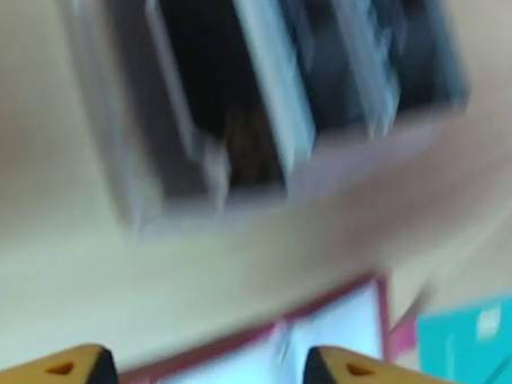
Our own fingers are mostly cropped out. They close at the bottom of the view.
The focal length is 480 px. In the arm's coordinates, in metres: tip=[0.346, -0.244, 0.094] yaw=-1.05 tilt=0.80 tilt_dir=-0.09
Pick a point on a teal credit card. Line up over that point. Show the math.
Teal credit card: pixel (485, 343)
Spot straight below the gripper: (87, 294)
Offset right in the image ~ 0.107 m
Offset up in the image ~ -0.020 m
Image right, in the arm's axes = (cos(yaw), sin(yaw)) = (cos(-1.05), sin(-1.05)) = (0.498, -0.867)
Image up, in the arm's axes = (-sin(yaw), cos(yaw)) = (0.867, 0.498)
Move = offset right * image right + offset up * image up = 0.107 * (0.498, -0.867) + (-0.020) * (0.867, 0.498) = (0.036, -0.103) m
New position = tip + move = (0.346, -0.244) + (0.036, -0.103) = (0.382, -0.347) m
Distance to move = sqrt(0.036**2 + (-0.103)**2) = 0.109 m
Lined up before moving (within 0.02 m)? 0.109 >= 0.02, so no
